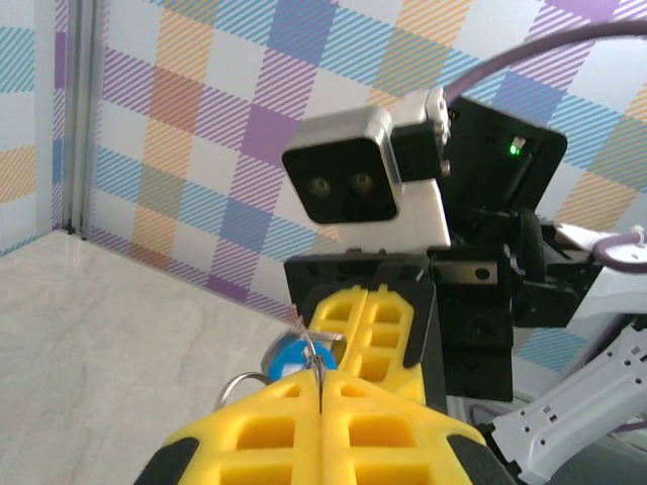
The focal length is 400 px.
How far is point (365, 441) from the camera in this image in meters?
0.074

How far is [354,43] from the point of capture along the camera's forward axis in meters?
0.589

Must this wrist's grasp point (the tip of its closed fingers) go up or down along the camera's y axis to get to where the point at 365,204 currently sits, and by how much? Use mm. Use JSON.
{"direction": "up", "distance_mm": 51}

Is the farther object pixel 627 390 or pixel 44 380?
pixel 44 380

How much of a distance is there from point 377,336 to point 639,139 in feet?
2.130

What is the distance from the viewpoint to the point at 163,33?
2.085 ft

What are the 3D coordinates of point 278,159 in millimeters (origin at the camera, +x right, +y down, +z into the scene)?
(-68, -146, 685)

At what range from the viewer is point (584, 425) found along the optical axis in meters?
0.400

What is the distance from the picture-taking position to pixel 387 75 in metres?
0.598

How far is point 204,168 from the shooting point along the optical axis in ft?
2.361

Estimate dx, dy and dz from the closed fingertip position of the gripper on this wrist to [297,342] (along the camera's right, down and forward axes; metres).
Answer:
(-0.008, 0.000, 0.048)

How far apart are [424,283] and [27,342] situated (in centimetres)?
58.3

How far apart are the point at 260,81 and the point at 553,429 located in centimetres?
61.2

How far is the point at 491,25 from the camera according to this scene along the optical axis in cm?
54.7

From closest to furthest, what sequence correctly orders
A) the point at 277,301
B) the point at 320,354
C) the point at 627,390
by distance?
the point at 320,354 → the point at 627,390 → the point at 277,301

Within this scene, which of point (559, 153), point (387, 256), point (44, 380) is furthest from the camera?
point (44, 380)

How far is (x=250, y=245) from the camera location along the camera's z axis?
765 mm

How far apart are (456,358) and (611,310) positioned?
0.191 m

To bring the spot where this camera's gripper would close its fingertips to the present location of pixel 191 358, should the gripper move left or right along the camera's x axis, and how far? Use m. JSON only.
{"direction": "left", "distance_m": 0.190}

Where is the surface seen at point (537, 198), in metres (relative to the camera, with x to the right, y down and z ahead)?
(0.133, -0.028, 0.239)

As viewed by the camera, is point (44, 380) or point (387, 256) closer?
point (387, 256)

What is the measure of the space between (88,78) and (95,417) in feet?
1.775

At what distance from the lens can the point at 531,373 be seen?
76.6cm

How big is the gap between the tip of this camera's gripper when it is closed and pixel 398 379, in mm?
40

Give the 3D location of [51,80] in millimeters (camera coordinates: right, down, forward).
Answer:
(-431, -264, 634)

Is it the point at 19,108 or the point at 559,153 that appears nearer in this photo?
the point at 559,153

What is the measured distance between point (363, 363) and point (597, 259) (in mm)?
224
